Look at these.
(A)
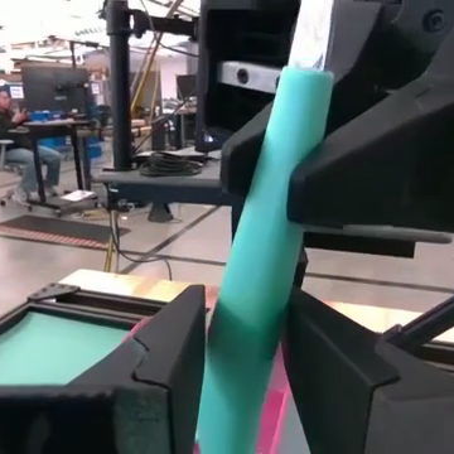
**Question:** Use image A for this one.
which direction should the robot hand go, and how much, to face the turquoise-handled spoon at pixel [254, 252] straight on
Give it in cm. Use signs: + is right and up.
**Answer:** 0.1, 1.9

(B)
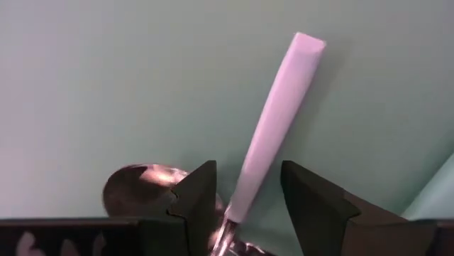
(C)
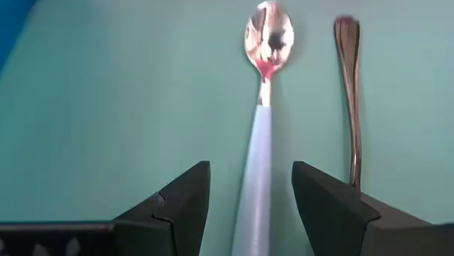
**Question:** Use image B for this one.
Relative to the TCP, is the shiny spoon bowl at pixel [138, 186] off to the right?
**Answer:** no

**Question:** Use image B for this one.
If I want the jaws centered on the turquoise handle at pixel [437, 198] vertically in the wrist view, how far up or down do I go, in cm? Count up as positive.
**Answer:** -1.0

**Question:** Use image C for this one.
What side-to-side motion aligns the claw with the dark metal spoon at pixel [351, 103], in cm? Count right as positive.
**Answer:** 5.7

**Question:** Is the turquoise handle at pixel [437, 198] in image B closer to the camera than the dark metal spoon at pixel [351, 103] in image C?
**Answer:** yes

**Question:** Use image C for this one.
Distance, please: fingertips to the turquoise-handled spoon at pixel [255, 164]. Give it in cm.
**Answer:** 0.8

